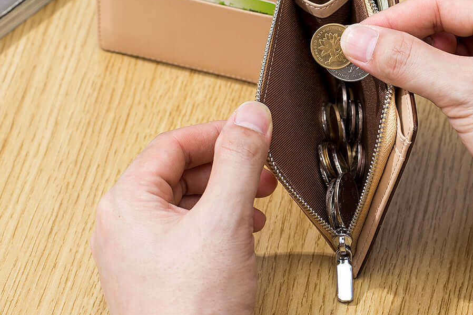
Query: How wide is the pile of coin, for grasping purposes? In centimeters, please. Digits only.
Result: 2.1
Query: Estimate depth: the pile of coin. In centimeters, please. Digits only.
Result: 41.9
